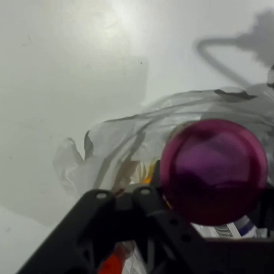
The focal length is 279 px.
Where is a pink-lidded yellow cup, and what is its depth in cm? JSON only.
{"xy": [214, 156], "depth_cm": 13.4}
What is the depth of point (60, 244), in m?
0.091
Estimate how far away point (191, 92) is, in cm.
30.3
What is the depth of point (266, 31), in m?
0.270
